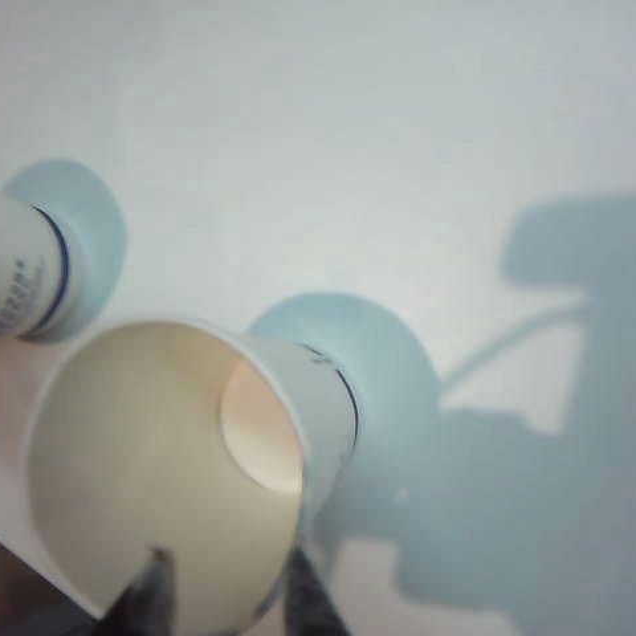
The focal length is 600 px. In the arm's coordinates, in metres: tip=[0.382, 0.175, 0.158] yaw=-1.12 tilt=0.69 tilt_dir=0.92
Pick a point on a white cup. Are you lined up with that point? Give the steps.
White cup: pixel (190, 437)
Where the gripper would land if lowered vertically: (317, 492)
Error right in the image ≈ -0.062 m
Error up in the image ≈ 0.001 m
Image right, in the arm's axes = (cos(yaw), sin(yaw)) = (cos(-1.12), sin(-1.12)) = (0.436, -0.900)
Image up, in the arm's axes = (-sin(yaw), cos(yaw)) = (0.900, 0.436)
Move = error right * image right + error up * image up = -0.062 * (0.436, -0.900) + 0.001 * (0.900, 0.436) = (-0.026, 0.056) m
New position = tip + move = (0.382, 0.175) + (-0.026, 0.056) = (0.356, 0.231) m
Distance to move = sqrt((-0.026)^2 + 0.056^2) = 0.062 m
Lined up (within 0.02 m)? 0.062 >= 0.02, so no
